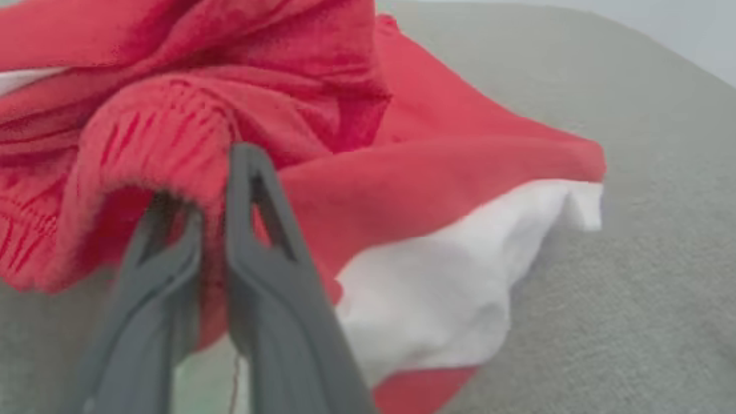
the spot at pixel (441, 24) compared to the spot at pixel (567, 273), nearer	The spot at pixel (567, 273)
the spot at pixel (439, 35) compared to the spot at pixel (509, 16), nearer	The spot at pixel (439, 35)
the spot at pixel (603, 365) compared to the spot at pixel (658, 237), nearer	The spot at pixel (603, 365)
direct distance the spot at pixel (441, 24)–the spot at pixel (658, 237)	9 inches
